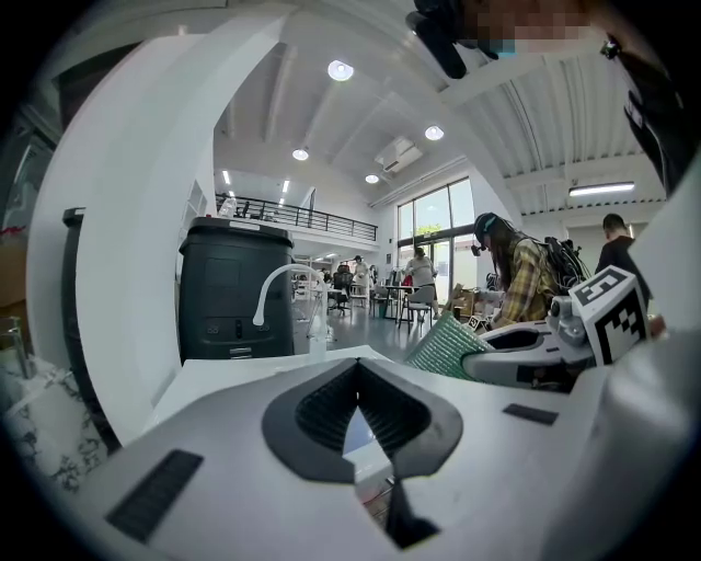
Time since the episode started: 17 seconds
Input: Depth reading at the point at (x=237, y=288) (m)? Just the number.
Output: 0.6
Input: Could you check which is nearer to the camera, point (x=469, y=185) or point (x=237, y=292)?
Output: point (x=237, y=292)
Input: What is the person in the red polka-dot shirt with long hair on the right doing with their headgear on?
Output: The shirt is yellow plaid, not red polka-dot.
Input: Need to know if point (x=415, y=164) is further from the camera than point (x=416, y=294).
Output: yes
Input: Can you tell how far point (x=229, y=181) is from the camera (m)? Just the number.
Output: 4.2
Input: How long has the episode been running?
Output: 17 seconds
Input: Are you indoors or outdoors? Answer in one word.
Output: Indoors
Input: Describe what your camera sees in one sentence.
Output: Past my gripper's dark jaws is a bright, high-ceilinged workspace with a large black bin, a curved white faucet-like spout, a green textured object and several people, some of them near tables and chairs.
